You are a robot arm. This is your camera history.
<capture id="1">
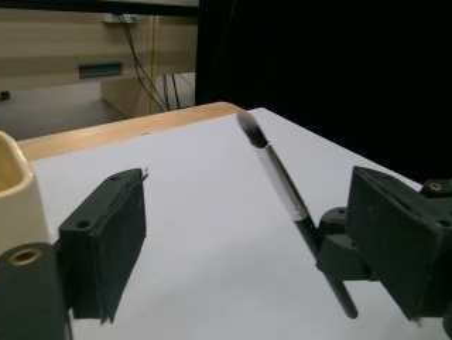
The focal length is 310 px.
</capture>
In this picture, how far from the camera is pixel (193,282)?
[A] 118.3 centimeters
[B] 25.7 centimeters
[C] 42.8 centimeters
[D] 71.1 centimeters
[B] 25.7 centimeters

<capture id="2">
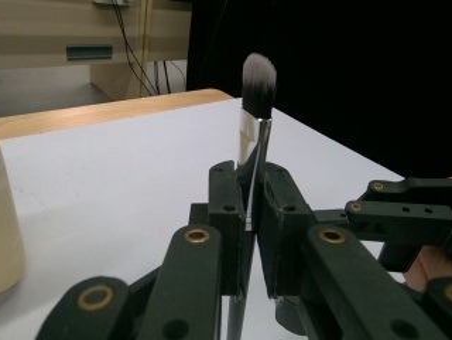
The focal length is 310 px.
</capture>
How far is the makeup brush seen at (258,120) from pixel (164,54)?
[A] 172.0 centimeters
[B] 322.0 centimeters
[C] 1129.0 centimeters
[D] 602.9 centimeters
[A] 172.0 centimeters

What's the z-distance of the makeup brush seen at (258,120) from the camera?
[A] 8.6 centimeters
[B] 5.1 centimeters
[A] 8.6 centimeters

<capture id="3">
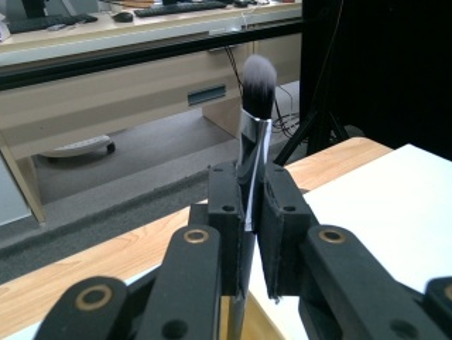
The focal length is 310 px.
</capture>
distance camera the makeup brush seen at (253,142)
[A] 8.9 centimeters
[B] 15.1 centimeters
[A] 8.9 centimeters

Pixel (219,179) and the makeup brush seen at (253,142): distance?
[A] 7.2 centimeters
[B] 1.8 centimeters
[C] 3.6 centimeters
[B] 1.8 centimeters

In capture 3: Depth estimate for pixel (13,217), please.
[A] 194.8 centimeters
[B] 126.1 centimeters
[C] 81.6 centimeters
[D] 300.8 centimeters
[B] 126.1 centimeters

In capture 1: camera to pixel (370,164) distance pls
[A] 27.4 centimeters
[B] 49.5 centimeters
[B] 49.5 centimeters

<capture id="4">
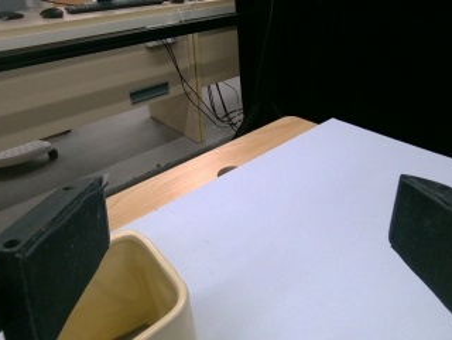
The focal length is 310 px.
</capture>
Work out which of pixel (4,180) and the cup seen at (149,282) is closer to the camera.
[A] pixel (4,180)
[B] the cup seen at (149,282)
[B] the cup seen at (149,282)

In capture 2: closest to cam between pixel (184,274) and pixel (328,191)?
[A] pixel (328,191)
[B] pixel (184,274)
[B] pixel (184,274)

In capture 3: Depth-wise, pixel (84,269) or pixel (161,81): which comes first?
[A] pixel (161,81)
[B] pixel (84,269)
[B] pixel (84,269)

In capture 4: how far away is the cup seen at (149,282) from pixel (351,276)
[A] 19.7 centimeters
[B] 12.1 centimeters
[A] 19.7 centimeters

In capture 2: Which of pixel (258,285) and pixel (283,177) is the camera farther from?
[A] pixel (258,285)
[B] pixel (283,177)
[A] pixel (258,285)

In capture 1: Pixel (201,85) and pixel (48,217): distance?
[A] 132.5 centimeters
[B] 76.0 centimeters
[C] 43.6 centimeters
[A] 132.5 centimeters

